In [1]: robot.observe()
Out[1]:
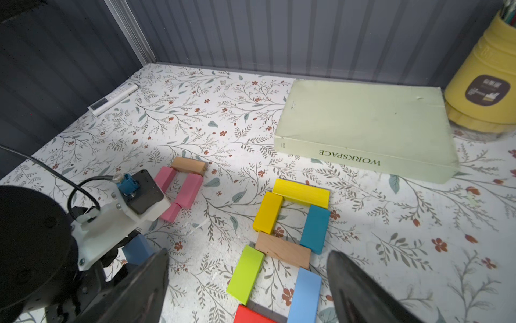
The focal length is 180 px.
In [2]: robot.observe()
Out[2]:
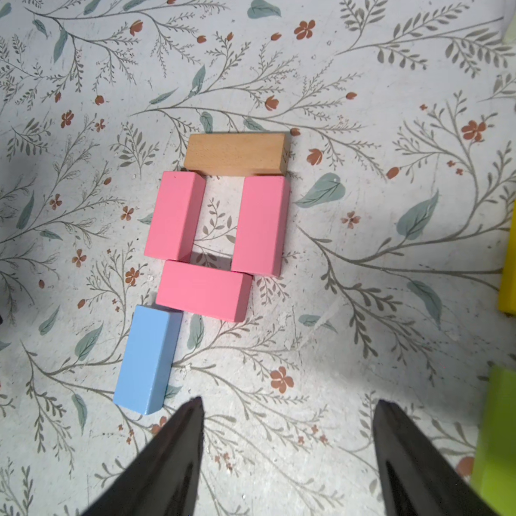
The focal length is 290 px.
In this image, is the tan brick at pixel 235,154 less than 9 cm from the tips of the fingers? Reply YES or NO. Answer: NO
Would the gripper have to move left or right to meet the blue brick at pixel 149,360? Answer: left
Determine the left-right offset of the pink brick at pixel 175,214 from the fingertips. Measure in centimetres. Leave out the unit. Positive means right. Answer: -8.4
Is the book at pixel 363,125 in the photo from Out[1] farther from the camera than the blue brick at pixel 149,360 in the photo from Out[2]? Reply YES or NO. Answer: YES
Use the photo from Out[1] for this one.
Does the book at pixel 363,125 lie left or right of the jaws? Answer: right
